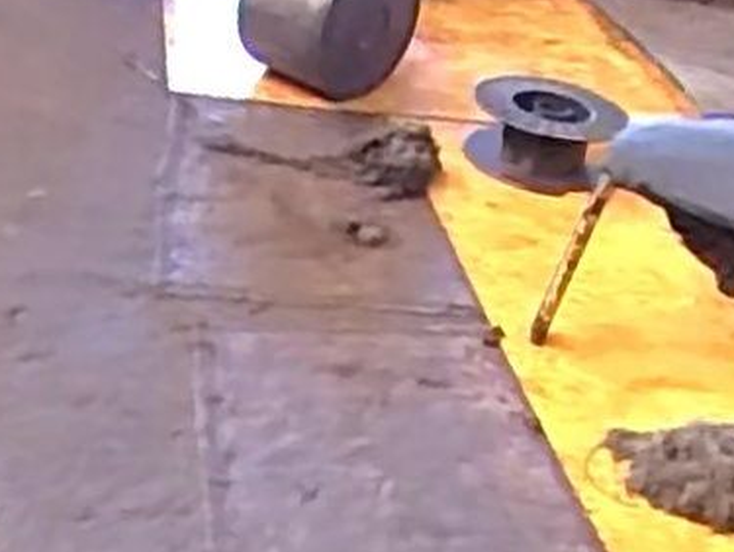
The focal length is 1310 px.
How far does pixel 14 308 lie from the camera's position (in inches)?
59.85

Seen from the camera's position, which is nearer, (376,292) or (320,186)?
(376,292)

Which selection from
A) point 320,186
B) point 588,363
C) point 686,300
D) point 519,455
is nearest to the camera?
point 519,455

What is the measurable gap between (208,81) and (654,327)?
1.120m

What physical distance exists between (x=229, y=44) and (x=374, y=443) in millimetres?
1221

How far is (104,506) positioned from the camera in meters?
1.218

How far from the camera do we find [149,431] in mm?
1335

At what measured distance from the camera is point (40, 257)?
1.659 m

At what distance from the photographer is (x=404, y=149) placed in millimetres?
1943

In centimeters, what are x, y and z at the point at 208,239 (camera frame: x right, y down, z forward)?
(-20.6, -4.8, 173.7)

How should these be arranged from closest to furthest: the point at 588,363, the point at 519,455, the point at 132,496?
the point at 132,496
the point at 519,455
the point at 588,363

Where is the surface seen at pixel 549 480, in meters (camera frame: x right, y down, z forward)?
(0.186, 0.209, 1.347)

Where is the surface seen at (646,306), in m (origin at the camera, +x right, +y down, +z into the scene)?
(0.363, 0.040, 1.690)

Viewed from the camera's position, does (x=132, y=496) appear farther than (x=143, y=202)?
No

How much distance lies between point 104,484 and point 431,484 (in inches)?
12.43

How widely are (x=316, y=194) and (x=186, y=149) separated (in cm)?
23.4

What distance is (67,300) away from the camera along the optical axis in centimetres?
158.2

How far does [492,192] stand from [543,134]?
14.6 centimetres

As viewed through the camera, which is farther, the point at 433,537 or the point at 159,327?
the point at 159,327

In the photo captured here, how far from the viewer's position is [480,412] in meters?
1.456

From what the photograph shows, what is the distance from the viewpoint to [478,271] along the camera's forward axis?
1760mm

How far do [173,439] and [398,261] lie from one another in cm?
51.6

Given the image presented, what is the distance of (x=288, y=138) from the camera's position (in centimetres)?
205.0
